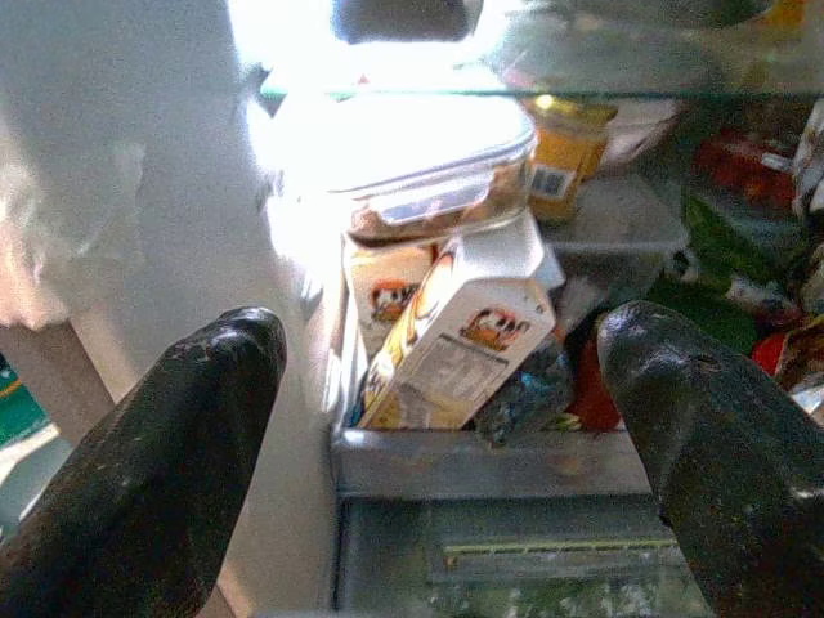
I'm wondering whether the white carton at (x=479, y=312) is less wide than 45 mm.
Nope
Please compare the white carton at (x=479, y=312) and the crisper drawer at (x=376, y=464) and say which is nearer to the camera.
The white carton
